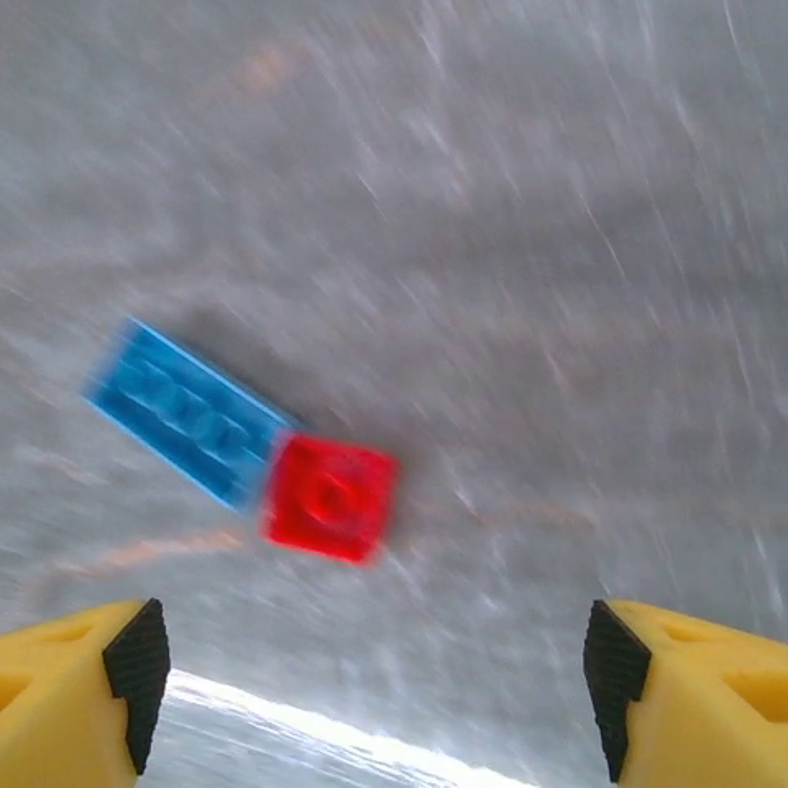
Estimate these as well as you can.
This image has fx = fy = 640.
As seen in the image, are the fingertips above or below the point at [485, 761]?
above
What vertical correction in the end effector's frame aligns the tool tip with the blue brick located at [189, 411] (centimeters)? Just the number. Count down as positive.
2.1
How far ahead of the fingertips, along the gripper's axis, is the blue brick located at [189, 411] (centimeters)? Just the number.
10.8
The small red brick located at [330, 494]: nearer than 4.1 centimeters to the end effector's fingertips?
no
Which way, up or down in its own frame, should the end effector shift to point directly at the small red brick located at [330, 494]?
down
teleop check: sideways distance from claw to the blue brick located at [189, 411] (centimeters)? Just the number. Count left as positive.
5.8
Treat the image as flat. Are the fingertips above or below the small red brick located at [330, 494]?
below
